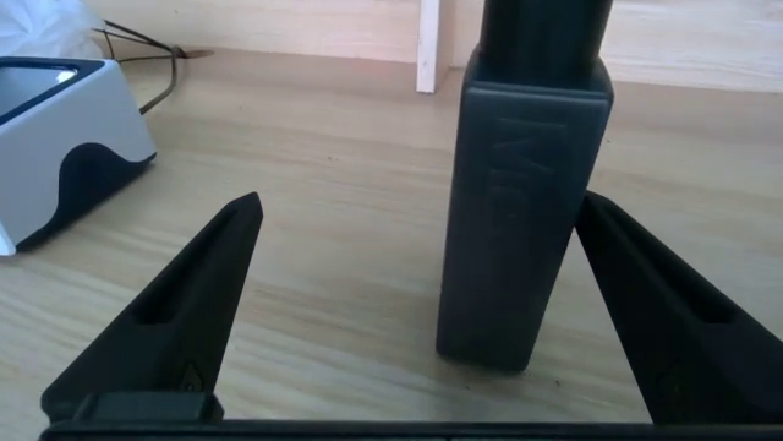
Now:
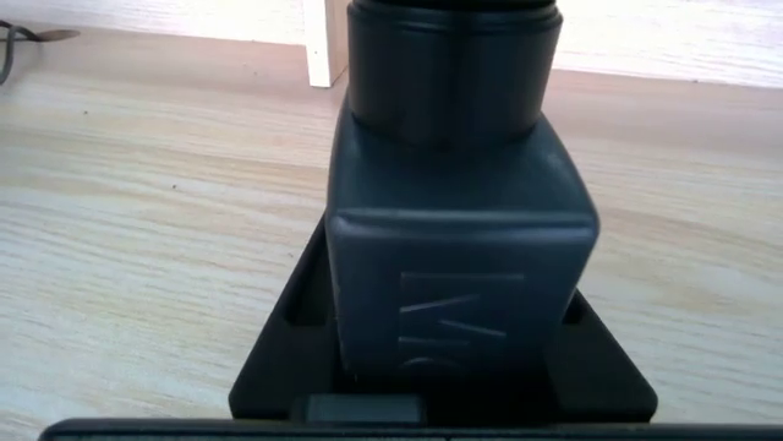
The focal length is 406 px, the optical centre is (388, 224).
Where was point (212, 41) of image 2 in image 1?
[323, 58]
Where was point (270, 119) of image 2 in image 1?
[389, 115]
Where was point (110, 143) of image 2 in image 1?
[268, 129]
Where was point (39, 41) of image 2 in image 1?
[186, 58]
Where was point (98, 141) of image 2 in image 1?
[258, 127]
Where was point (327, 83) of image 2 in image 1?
[431, 89]
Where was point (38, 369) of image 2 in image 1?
[272, 259]
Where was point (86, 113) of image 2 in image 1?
[241, 108]
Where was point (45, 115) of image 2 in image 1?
[212, 109]
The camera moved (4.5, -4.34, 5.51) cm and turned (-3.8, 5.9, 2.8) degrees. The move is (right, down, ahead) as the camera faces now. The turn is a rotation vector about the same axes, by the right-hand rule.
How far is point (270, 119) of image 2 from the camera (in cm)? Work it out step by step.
Same point in image 1: (389, 115)
Lens distortion: small
Corrected for the turn = (389, 115) rotated by (3.8, -5.9, -2.8) degrees = (340, 86)
Shift in x = 340 - 270 = 70 px
Pixels from centre = 340 - 388 = -48 px
Depth = (focal length * move right - pixels from centre * move ahead) / shift = (406 * 4.5 - (-48) * 5.51) / 70 = (1827 - (-264.48)) / 70 = 2091.48 / 70 = 29.9 cm
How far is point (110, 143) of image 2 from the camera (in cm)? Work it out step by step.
Same point in image 1: (268, 129)
Lens distortion: small
Corrected for the turn = (268, 129) rotated by (3.8, -5.9, -2.8) degrees = (213, 103)
Shift in x = 213 - 110 = 103 px
Pixels from centre = 213 - 388 = -175 px
Depth = (focal length * move right - pixels from centre * move ahead) / shift = (406 * 4.5 - (-175) * 5.51) / 103 = (1827 - (-964.25)) / 103 = 2791.25 / 103 = 27.1 cm
